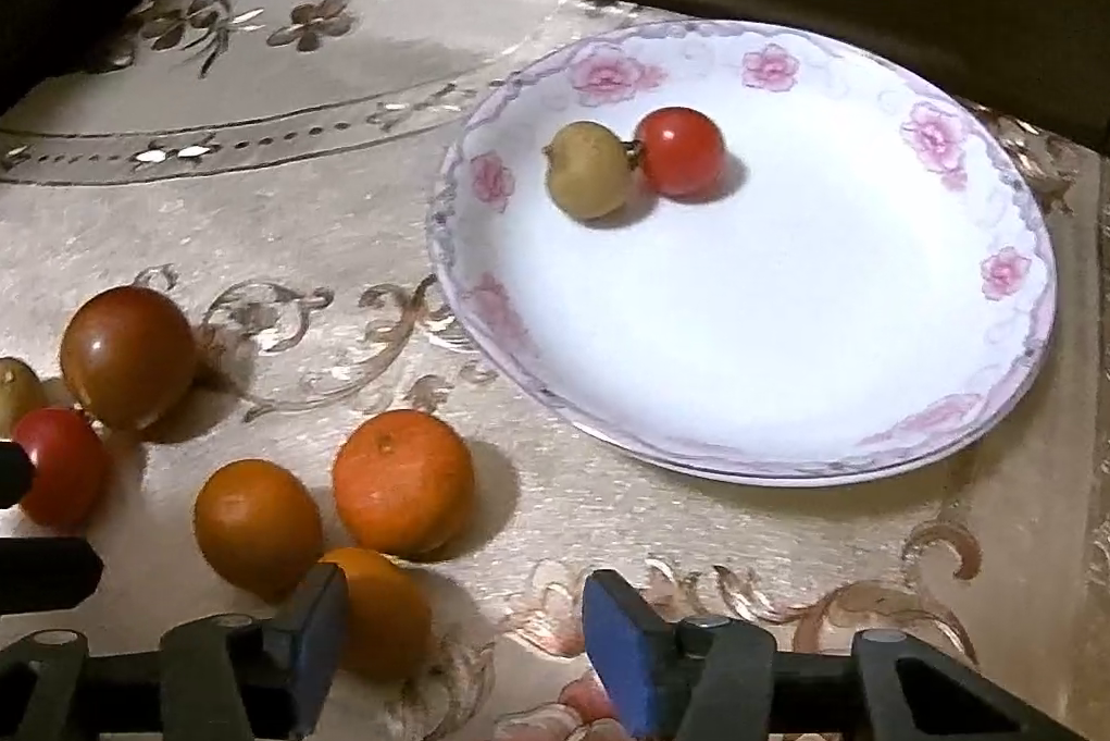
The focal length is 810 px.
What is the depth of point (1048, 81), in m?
0.23
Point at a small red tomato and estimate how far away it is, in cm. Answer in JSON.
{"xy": [681, 150], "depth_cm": 23.1}
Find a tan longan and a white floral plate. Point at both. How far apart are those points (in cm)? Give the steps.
Tan longan: pixel (586, 168), depth ≈ 23.1 cm
White floral plate: pixel (789, 366), depth ≈ 20.7 cm
Offset in the image plane ≈ 7.9 cm
Depth offset = 23.1 − 20.7 = 2.4 cm
Total distance = √(offset in the image plane² + depth offset²) = √(7.9² + 2.4²) = 8.3 cm
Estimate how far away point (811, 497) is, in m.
0.19
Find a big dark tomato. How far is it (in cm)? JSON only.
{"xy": [127, 357], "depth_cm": 20.9}
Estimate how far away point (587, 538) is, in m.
0.20
